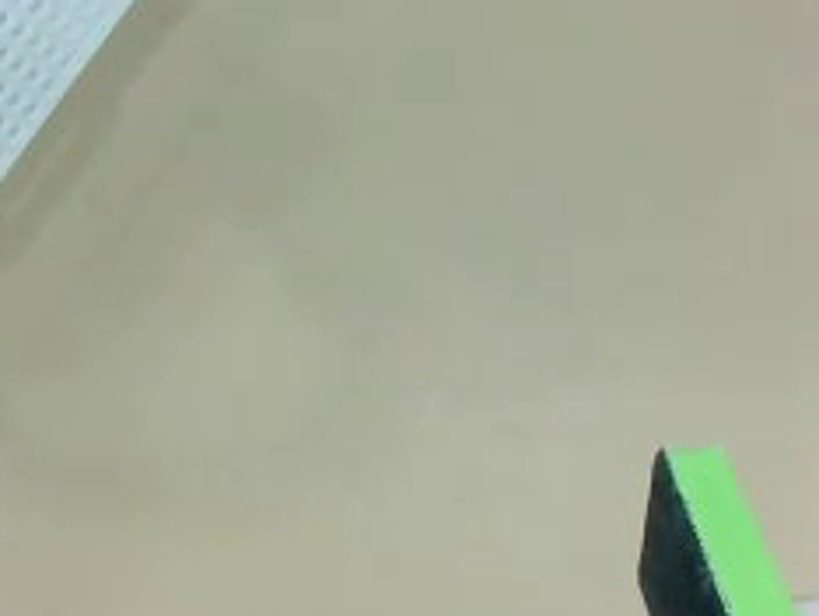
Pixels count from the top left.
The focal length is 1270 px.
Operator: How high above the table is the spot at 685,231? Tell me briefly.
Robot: It's 0.0 inches up.
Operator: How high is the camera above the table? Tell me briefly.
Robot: The camera is at 15.8 inches.
